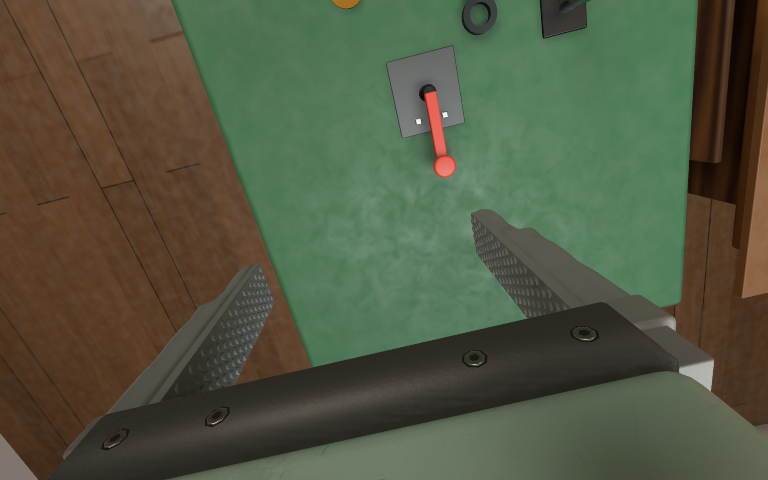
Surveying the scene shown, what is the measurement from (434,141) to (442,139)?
0.013 meters

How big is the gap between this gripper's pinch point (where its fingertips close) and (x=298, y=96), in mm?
477

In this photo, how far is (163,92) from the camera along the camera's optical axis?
4.367 feet

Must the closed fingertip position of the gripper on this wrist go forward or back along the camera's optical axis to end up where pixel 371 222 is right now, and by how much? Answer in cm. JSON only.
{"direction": "forward", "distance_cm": 46.5}

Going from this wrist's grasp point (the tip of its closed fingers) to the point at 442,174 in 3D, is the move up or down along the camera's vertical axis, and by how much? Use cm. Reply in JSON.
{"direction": "up", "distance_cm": 11.6}

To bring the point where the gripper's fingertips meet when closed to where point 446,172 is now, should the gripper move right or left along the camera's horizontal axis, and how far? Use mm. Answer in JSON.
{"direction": "right", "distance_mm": 109}

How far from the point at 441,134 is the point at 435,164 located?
48mm

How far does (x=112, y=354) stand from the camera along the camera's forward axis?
5.591 ft

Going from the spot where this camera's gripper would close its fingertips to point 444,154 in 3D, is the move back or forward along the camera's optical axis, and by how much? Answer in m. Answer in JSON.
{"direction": "forward", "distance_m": 0.388}

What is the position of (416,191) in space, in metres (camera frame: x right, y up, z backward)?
(0.058, 0.087, -0.634)

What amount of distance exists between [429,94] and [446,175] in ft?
0.416

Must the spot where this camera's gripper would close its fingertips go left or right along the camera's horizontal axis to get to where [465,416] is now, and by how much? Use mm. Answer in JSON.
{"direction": "right", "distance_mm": 20}

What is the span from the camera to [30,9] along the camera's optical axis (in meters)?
1.227

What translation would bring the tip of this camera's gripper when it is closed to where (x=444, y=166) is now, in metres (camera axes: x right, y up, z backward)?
(0.105, 0.128, -0.382)

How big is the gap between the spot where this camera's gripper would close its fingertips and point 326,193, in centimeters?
46.3

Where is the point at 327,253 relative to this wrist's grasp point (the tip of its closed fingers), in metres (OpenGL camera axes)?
(-0.099, -0.016, -0.482)

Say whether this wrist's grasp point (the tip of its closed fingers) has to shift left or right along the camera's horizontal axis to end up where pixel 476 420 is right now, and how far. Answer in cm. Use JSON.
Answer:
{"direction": "right", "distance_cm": 2.1}

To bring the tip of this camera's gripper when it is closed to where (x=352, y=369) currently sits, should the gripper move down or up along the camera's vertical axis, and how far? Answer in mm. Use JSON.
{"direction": "down", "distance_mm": 16}

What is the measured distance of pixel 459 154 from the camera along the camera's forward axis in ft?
2.019

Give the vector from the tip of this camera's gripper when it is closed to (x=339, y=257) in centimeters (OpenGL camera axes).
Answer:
(-7.7, -2.4, -48.5)
